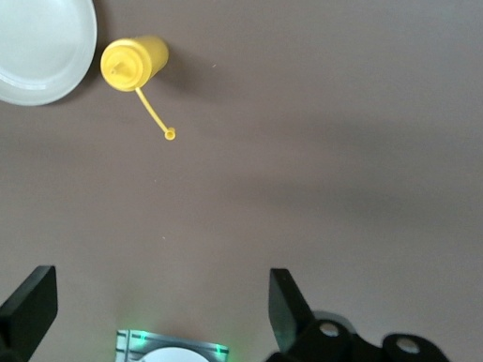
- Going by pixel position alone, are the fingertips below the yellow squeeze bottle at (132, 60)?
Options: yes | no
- yes
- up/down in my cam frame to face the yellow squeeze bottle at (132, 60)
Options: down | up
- up
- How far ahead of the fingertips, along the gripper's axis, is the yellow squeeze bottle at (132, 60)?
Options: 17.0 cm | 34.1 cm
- 17.0 cm
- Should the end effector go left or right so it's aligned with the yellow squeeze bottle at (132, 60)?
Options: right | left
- left
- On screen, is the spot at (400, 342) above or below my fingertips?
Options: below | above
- below
